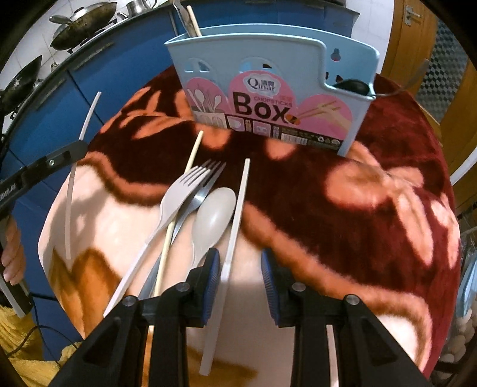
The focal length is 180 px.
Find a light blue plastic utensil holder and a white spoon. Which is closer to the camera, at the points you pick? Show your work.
Light blue plastic utensil holder: pixel (300, 55), depth: about 8.8 cm
White spoon: pixel (216, 211), depth: about 13.5 cm
Depths: 8.8 < 13.5
Answer: light blue plastic utensil holder
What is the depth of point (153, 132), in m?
0.199
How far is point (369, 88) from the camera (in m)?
0.087
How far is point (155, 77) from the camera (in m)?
0.297
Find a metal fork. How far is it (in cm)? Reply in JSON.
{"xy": [193, 203], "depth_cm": 14.3}
